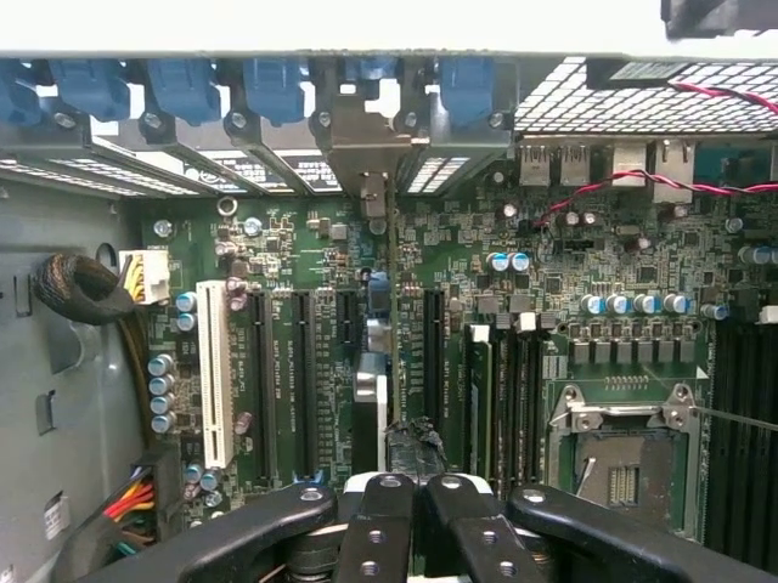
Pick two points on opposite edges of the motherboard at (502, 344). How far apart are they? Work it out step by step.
True size: about 27.4 cm
Edges: (150, 334), (715, 351)
Size in pixels = sqrt((715 - 150)^2 + (351 - 334)^2) = 565 px
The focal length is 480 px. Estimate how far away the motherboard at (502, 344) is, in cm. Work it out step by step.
Depth = focal length * true size / size in pixels = 480 * 27.4 / 565 = 23.3 cm
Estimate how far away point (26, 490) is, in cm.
15.8
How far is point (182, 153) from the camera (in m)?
0.128
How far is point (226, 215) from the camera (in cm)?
22.1
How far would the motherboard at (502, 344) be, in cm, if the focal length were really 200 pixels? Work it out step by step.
Depth = focal length * true size / size in pixels = 200 * 27.4 / 565 = 9.7 cm
